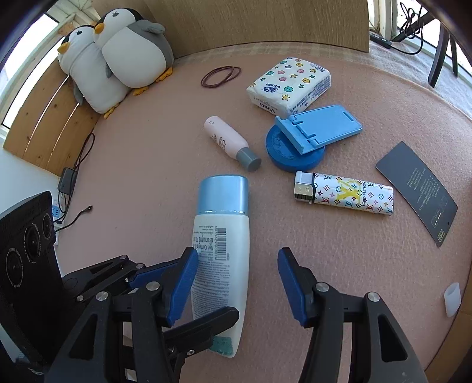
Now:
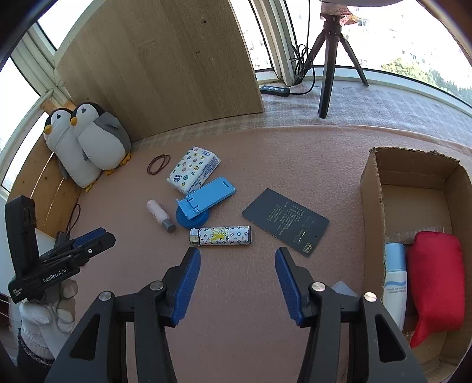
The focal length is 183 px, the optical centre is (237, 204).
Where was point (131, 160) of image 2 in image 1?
[172, 75]
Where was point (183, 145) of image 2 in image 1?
[261, 58]
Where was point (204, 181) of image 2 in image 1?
[311, 104]
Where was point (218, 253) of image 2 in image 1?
[340, 221]
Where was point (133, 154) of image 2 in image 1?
[176, 69]
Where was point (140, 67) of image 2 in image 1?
out of view
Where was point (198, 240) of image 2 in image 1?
[311, 193]
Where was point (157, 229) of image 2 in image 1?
[222, 164]
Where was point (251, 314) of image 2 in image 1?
hidden
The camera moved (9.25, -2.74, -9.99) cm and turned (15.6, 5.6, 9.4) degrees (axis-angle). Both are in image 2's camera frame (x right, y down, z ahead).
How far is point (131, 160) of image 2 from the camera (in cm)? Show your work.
Match in image 1: (172, 75)
Lens distortion: too large to triangulate
Depth ≈ 40.8 cm
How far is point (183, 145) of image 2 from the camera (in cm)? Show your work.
Match in image 1: (261, 58)
Lens distortion: too large to triangulate
Depth ≈ 34.7 cm
